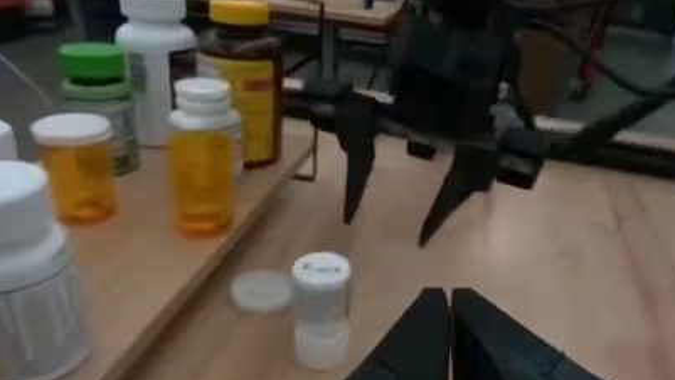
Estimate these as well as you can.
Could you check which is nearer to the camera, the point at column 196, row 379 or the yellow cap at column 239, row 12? The point at column 196, row 379.
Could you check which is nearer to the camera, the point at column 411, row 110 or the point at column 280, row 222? The point at column 411, row 110.
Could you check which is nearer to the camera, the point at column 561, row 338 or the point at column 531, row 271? The point at column 561, row 338.
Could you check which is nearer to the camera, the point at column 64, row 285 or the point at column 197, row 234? The point at column 64, row 285.
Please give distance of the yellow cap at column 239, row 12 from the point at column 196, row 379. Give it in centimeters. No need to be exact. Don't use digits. Twenty-eight centimetres.
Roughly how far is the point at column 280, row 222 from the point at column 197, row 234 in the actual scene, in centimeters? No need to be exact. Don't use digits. Twelve centimetres.
